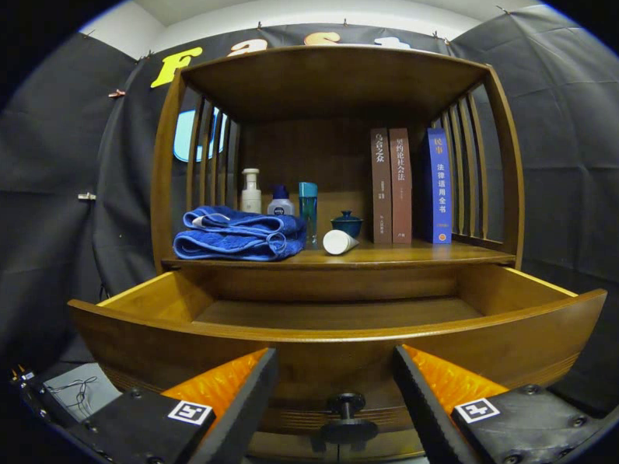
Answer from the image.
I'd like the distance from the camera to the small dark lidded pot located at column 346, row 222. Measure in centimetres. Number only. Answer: 54.6
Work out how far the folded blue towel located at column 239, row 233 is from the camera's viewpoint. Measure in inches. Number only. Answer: 14.2
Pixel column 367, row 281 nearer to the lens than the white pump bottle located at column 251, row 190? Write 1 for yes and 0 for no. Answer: 1
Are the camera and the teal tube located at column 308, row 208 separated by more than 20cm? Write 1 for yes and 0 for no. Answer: 1
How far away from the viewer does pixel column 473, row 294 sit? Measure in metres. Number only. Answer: 0.369
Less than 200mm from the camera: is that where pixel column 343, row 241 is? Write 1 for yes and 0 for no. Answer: 0
